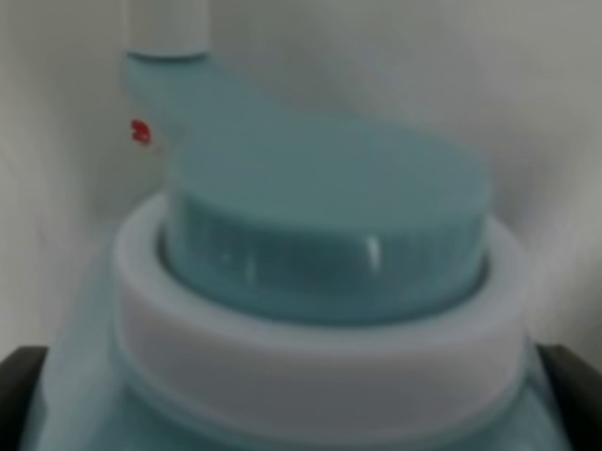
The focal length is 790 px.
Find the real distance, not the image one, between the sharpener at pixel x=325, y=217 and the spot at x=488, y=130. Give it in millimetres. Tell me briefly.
The distance is about 31 mm.
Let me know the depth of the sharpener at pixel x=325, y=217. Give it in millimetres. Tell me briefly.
131 mm or so.
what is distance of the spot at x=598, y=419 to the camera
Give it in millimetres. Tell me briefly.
It's 98 mm away.
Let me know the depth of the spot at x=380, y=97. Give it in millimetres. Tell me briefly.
Approximately 132 mm.
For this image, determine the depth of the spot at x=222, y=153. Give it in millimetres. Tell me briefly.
Depth: 129 mm.
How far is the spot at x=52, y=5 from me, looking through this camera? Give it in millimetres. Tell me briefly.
It's roughly 127 mm from the lens.
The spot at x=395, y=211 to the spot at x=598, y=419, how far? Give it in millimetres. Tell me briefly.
It's about 48 mm.
